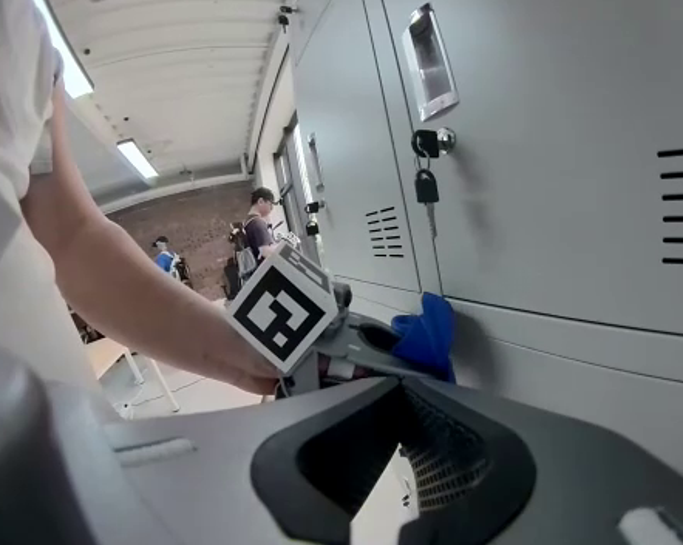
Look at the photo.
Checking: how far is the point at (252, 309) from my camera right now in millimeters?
~170 millimetres

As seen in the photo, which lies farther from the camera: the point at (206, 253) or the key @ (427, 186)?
The point at (206, 253)

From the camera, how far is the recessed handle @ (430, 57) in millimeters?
~140 millimetres

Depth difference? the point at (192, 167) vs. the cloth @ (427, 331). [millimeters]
~3744 millimetres

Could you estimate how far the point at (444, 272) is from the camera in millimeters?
~202 millimetres

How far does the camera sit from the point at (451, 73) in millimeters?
~129 millimetres

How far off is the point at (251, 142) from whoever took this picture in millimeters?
~3540 millimetres

